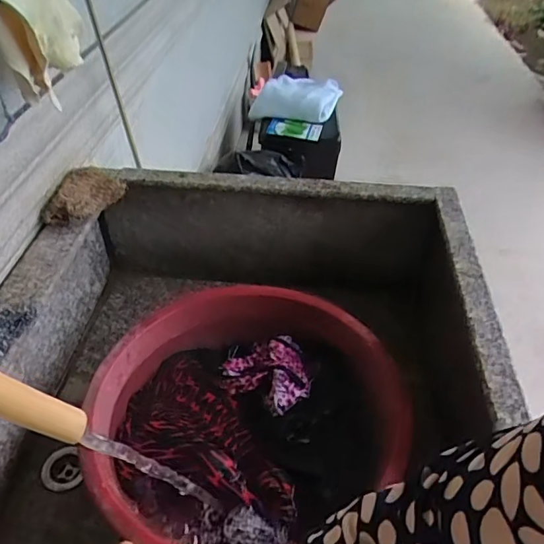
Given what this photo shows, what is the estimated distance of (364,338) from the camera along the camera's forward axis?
66.1 centimetres

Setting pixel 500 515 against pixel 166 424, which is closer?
pixel 500 515

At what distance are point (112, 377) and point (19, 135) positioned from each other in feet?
1.041

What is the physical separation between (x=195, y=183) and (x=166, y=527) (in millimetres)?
469

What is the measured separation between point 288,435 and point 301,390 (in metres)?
0.060

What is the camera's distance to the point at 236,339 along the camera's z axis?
2.357ft

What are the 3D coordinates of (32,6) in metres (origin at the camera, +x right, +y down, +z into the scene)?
(-0.256, -0.284, 0.533)

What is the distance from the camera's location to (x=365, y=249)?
882mm

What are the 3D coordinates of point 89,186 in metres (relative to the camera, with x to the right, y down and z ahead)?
(-0.255, -0.119, 0.697)

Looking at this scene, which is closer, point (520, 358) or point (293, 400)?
point (293, 400)

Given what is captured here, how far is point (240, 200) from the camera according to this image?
778mm

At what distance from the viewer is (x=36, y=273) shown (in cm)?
61.7

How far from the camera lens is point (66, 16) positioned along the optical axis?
0.566 meters

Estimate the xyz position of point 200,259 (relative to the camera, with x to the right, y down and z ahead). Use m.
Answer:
(-0.131, -0.024, 0.914)

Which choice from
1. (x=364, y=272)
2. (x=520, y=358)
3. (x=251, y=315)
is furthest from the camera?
(x=520, y=358)

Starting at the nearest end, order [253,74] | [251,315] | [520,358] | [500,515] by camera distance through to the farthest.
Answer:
[500,515] → [251,315] → [520,358] → [253,74]

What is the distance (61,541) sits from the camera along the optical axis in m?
0.589

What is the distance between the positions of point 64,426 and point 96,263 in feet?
1.832

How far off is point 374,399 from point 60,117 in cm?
56.1

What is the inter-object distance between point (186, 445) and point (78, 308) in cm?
32.4

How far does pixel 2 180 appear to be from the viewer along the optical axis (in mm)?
578

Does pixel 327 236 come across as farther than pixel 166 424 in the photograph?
Yes

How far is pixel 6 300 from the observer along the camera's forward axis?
582mm
